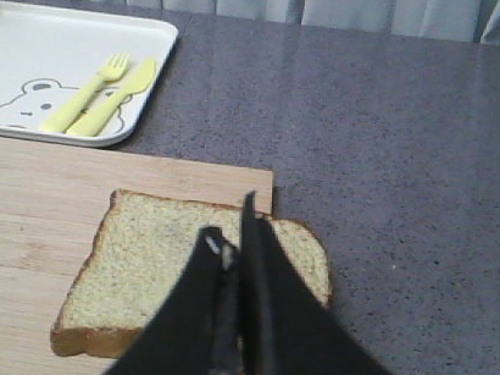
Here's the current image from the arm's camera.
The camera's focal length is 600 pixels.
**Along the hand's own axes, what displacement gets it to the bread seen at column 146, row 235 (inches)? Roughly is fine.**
Left by 2 inches / down by 5 inches / forward by 9 inches

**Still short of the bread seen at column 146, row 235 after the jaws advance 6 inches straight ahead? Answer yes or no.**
Yes

